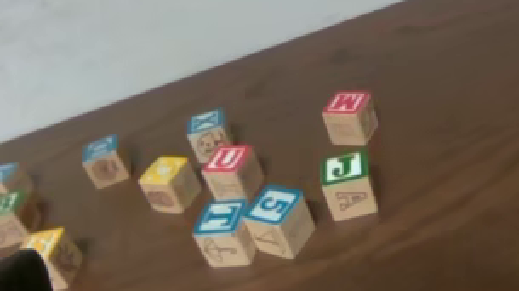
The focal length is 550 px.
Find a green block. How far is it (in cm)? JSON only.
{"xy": [344, 169], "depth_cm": 35.3}
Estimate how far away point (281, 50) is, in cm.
61.3
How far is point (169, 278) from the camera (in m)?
0.36
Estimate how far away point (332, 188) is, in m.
0.34
